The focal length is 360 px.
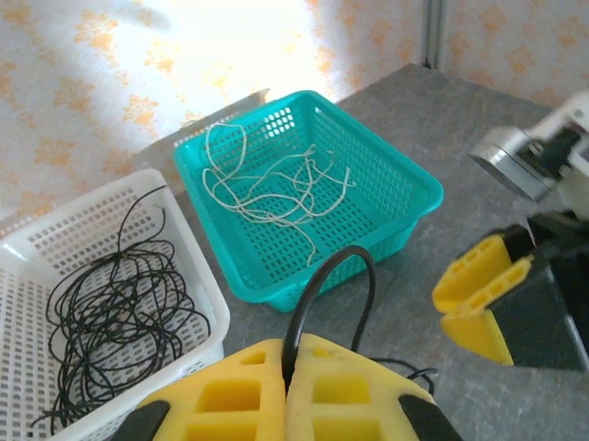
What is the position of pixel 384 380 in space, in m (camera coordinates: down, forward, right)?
(0.030, 0.068, 0.018)

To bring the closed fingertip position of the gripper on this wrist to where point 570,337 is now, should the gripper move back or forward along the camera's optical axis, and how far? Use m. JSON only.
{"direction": "forward", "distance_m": 0.086}

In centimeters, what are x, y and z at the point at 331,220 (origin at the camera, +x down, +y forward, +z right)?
(-0.1, 54.6, 6.3)

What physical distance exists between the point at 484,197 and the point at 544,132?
1.202ft

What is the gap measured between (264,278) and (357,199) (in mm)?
189

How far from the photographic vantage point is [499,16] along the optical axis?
2.216ft

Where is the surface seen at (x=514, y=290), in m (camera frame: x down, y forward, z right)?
(0.035, 0.183, 0.114)

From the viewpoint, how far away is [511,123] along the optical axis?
615mm

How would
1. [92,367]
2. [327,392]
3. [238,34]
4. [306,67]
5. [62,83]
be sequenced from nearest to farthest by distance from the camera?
[327,392] → [92,367] → [62,83] → [238,34] → [306,67]

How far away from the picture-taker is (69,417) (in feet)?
1.33

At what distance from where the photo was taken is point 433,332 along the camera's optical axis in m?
0.41

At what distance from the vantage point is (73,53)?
49.6 centimetres

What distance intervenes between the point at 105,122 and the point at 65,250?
0.685 ft

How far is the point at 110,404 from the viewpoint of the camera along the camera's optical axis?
31.4 centimetres

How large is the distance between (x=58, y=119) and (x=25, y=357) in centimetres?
33.0

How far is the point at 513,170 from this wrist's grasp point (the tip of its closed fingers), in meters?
0.17

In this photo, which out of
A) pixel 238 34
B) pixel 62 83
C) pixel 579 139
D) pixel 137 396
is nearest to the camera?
pixel 579 139

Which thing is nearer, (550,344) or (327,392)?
(327,392)

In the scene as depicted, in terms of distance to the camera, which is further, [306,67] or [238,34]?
[306,67]

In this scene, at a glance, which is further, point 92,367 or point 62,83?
point 62,83

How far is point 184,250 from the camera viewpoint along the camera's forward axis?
19.04 inches

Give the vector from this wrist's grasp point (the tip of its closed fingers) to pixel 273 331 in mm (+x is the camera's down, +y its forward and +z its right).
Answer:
(101, 354, -21)

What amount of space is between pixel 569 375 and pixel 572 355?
0.23 metres

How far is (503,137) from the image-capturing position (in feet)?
0.65

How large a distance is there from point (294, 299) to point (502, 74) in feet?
2.15

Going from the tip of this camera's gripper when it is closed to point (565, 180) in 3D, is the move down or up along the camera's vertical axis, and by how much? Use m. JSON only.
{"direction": "up", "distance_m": 0.056}

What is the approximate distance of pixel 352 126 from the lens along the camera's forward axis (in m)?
0.53
